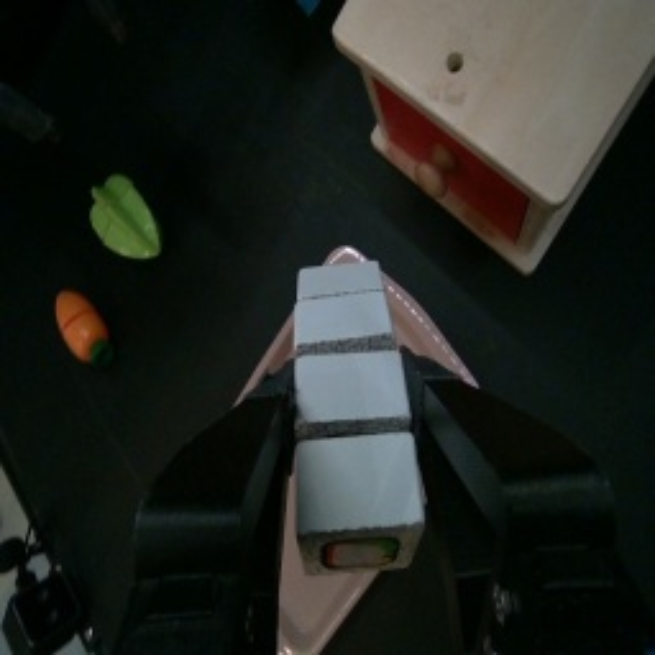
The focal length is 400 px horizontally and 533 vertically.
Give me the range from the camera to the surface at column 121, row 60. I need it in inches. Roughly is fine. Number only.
18
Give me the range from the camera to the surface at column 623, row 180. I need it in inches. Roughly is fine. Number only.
11
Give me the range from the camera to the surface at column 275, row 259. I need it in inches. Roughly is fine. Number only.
14
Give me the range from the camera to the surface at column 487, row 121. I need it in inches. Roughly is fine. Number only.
8
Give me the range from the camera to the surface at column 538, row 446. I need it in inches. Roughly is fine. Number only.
3
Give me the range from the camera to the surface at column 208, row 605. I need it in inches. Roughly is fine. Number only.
3
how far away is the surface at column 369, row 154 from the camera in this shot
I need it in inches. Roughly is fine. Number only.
13
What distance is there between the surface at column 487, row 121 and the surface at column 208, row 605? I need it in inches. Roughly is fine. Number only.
8
